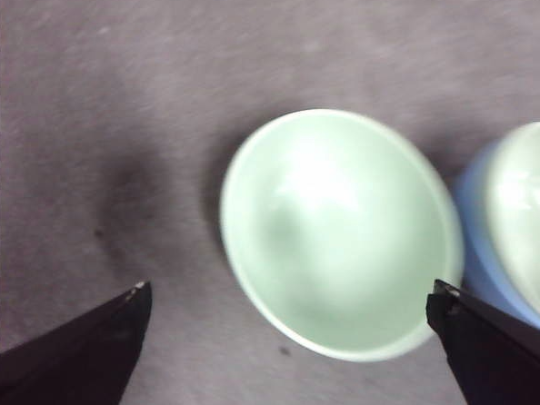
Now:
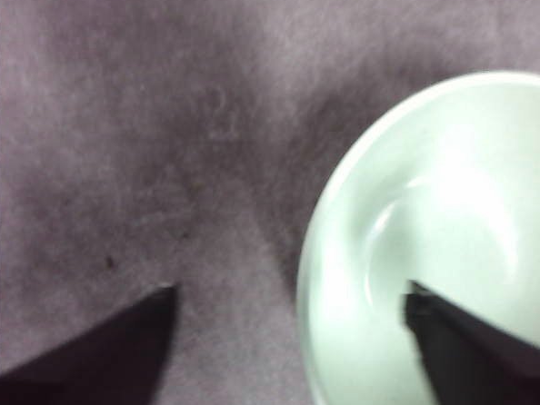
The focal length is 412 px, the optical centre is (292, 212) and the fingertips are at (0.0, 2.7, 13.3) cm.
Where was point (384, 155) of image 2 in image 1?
[265, 160]
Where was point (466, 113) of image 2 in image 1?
[310, 134]
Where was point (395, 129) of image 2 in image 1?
[267, 140]
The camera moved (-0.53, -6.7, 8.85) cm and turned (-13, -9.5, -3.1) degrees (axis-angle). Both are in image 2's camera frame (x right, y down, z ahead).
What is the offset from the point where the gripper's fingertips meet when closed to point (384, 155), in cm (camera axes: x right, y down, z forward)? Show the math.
In image 1: (265, 160)
Lens distortion: small
Without the rotation = (265, 160) rotated by (13, 9.5, 3.1) degrees = (340, 60)
Shift in y = 60 − 155 = -95 px
Pixels from centre = 60 − 212 = -152 px
Depth = (focal length × move down − pixels from centre × move ahead) / shift = (412 × (-6.7) − (-152) × 8.85) / (-95) = (-2760.4 − (-1345.2)) / (-95) = -1415.2 / (-95) = 14.9 cm
Right of the camera = (x − centre x) × depth / focal length = (384 − 292) × 14.9 / 412 = 3.3 cm
Down from the camera = (y − centre y) × depth / focal length = (155 − 212) × 14.9 / 412 = -2.1 cm
Offset = (right, down, depth) − fingertips = (3.3, -2.1, 14.9) − (0.0, 2.7, 13.3) = (3.3, -4.8, 1.6) cm
Between the fingers? no
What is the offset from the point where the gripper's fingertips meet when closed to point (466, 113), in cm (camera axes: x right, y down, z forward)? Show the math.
In image 1: (310, 134)
Lens distortion: small
Without the rotation = (310, 134) rotated by (13, 9.5, 3.1) degrees = (391, 31)
Shift in y = 31 − 113 = -82 px
Pixels from centre = 31 − 212 = -181 px
Depth = (focal length × move down − pixels from centre × move ahead) / shift = (412 × (-6.7) − (-181) × 8.85) / (-82) = (-2760.4 − (-1601.85)) / (-82) = -1158.55 / (-82) = 14.1 cm
Right of the camera = (x − centre x) × depth / focal length = (466 − 292) × 14.1 / 412 = 6.0 cm
Down from the camera = (y − centre y) × depth / focal length = (113 − 212) × 14.1 / 412 = -3.4 cm
Offset = (right, down, depth) − fingertips = (6.0, -3.4, 14.1) − (0.0, 2.7, 13.3) = (6.0, -6.1, 0.8) cm
Between the fingers? no
